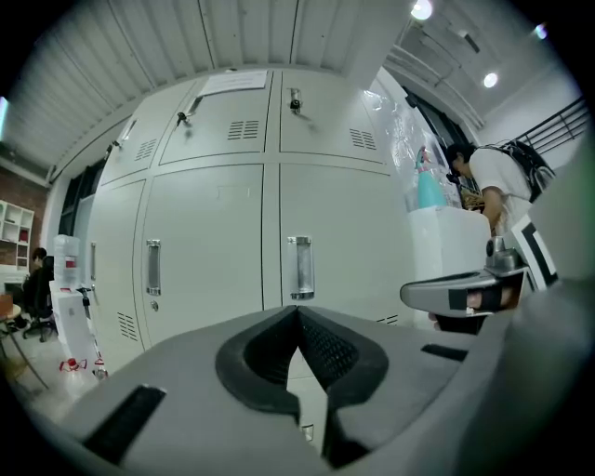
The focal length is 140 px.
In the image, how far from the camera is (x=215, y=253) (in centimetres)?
21.7

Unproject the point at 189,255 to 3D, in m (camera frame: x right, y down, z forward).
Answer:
(-0.191, 0.030, 0.210)

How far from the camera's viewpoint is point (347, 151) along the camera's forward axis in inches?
10.99

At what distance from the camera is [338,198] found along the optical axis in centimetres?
25.8

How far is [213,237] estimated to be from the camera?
0.22 meters

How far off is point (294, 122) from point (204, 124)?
8.63 inches

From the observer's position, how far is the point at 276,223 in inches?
9.32

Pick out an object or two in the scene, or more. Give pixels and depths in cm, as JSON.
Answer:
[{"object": "doors", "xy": [345, 231], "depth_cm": 25.0}]

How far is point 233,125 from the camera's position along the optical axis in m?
0.26

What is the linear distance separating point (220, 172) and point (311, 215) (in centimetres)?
19.4

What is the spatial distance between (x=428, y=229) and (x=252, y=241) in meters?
0.37

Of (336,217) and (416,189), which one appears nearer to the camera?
(336,217)

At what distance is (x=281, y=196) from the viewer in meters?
0.24

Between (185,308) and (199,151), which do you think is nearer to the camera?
(185,308)

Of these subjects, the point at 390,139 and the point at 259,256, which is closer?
the point at 259,256

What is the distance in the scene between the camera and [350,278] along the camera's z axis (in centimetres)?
24.0

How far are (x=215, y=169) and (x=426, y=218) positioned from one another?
0.46m

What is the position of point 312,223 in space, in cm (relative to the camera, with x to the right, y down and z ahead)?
(2.6, -2.5, 24.5)
